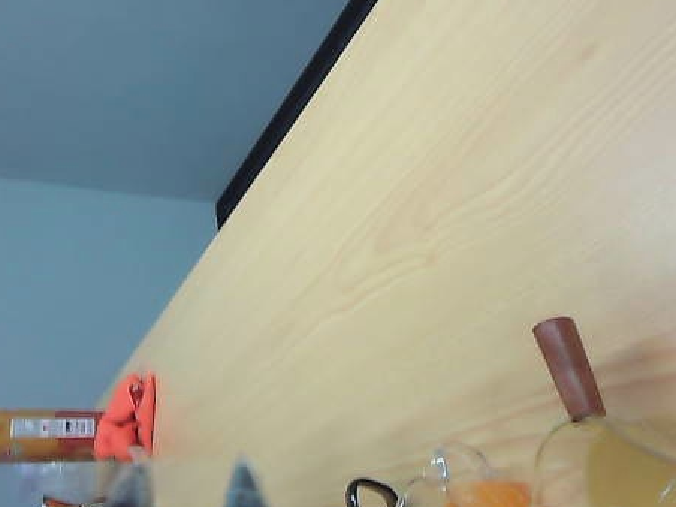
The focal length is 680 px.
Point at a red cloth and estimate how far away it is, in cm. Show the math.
Position in the image: (124, 425)
Edge pixels: (122, 460), (127, 376)
Apparent span = √((127 - 122)² + (460 - 376)²) = 84 px
Physical span ≈ 12.2 cm
Depth = focal length × physical span / apparent span = 680 × 12.2 / 84 = 98.8 cm
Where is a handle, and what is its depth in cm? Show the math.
Position in the image: (557, 334)
Edge pixels: (553, 375), (588, 362)
Apparent span = √((588 - 553)² + (375 - 362)²) = 37 px
Physical span ≈ 1.6 cm
Depth = focal length × physical span / apparent span = 680 × 1.6 / 37 = 29.4 cm
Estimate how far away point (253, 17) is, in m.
1.915
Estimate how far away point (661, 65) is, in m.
0.323
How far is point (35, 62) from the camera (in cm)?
191.9
